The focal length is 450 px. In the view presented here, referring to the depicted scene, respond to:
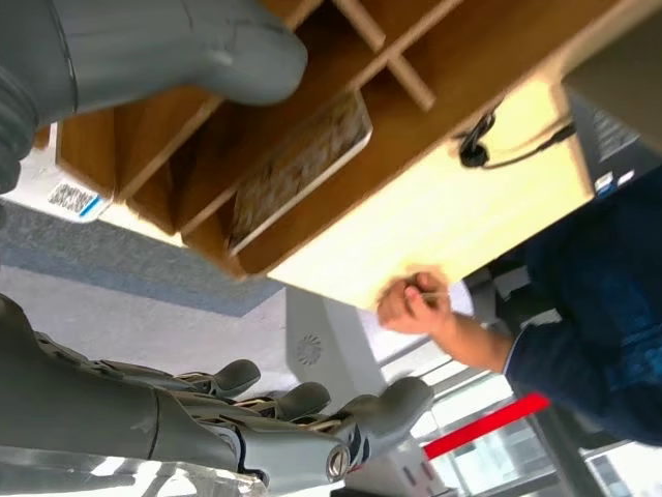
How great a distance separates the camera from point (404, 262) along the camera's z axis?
528 mm

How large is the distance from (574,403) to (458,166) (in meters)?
0.451

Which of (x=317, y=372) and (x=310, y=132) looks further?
(x=317, y=372)

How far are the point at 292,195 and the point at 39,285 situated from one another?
1727 millimetres

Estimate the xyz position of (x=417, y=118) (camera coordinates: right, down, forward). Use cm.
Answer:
(2.9, -4.4, 15.2)

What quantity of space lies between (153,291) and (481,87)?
1811 millimetres

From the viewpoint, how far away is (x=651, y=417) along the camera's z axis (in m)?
0.616

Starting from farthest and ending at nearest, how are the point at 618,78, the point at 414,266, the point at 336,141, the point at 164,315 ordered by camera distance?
the point at 164,315 > the point at 414,266 > the point at 618,78 > the point at 336,141

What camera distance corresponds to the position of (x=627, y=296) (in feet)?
2.173

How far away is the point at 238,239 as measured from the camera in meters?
0.129

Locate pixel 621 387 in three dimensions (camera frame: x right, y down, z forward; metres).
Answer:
(0.400, 0.193, 0.636)

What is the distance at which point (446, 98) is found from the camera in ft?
0.485

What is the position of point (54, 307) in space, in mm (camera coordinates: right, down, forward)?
(-1061, 224, 1630)

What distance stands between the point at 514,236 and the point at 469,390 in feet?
12.929

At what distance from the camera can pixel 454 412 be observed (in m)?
4.160

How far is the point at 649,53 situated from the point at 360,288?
1.126 ft

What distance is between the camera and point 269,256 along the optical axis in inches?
6.87

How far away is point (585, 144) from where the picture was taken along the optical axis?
42.4 centimetres

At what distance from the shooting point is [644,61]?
1.007 feet

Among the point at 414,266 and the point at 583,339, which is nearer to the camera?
the point at 414,266

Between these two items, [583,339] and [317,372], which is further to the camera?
[317,372]

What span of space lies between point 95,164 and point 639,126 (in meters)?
0.294

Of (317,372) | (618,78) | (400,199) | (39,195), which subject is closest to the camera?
(39,195)
